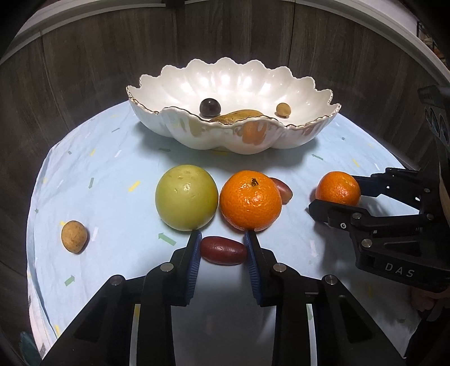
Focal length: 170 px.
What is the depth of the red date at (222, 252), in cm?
11.5
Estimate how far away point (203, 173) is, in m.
0.12
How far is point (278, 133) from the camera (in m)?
0.12
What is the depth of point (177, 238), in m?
0.12
